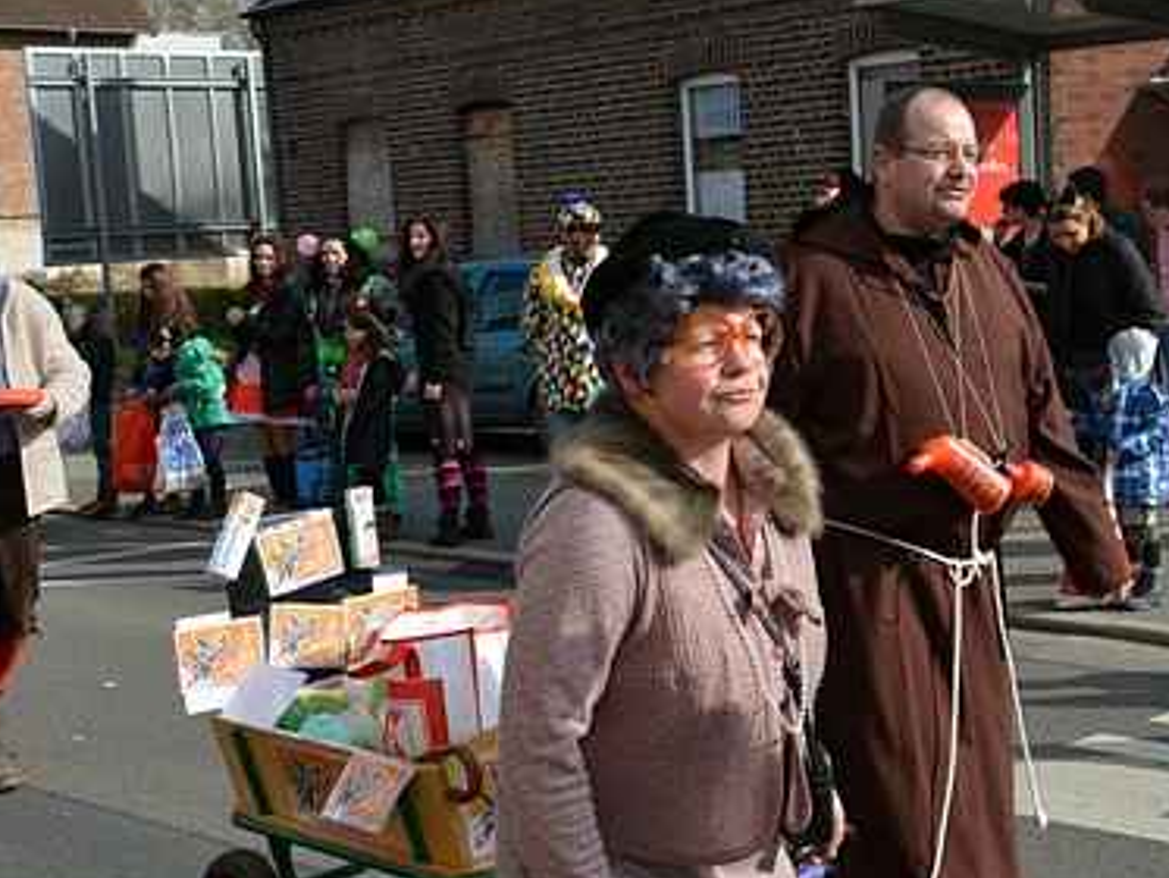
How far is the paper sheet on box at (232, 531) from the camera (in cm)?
581.6
